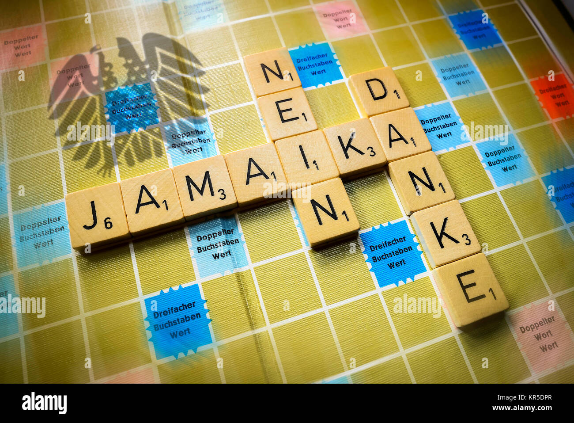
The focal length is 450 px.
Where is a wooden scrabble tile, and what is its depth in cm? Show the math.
Location: (470, 289)
Edge pixels: (448, 264), (491, 315)
Size in the image = √((491 - 448)² + (315 - 264)²) = 67 px
Real size ≈ 1.9 cm
Depth = focal length × real size / size in the image = 450 × 1.9 / 67 = 12.8 cm
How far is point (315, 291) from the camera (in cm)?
12.8
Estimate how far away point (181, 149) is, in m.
0.14
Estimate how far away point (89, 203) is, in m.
0.13
